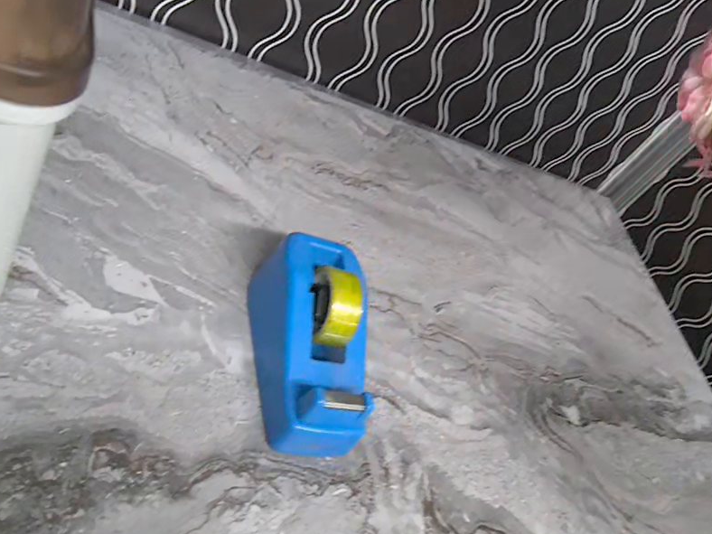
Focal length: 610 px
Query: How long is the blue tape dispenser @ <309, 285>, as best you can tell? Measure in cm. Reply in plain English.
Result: Looks like 11.7 cm.
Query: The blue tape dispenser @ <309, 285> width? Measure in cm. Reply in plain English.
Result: Roughly 6.2 cm.
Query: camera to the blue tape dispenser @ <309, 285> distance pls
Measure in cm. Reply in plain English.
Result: 33.6 cm or so.
